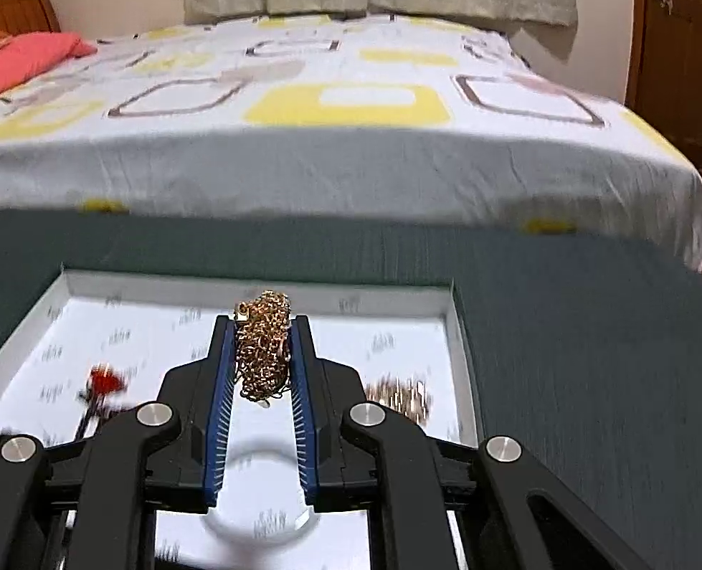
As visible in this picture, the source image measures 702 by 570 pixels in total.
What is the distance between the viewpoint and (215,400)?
83mm

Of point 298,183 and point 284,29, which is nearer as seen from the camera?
point 298,183

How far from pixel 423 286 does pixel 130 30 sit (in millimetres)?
2058

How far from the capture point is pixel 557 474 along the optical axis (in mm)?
236

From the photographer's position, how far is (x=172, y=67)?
2.839 ft

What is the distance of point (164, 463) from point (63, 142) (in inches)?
24.40

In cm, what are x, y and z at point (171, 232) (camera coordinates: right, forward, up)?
(-20.4, 47.1, 5.7)

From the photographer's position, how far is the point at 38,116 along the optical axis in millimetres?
632

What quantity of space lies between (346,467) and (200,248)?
413mm

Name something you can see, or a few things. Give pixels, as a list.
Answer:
- tray [263,280]
- bunched gold chain [263,354]

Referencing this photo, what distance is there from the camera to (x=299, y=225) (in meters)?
0.48

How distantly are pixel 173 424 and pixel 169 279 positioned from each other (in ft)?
0.91

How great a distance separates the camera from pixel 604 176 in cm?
45.7

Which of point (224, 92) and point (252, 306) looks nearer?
point (252, 306)

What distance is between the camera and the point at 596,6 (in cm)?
143.6

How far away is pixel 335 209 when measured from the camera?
0.50 meters

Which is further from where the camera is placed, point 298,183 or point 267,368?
point 298,183

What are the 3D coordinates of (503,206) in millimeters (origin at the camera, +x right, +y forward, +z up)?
(177, 482, 83)
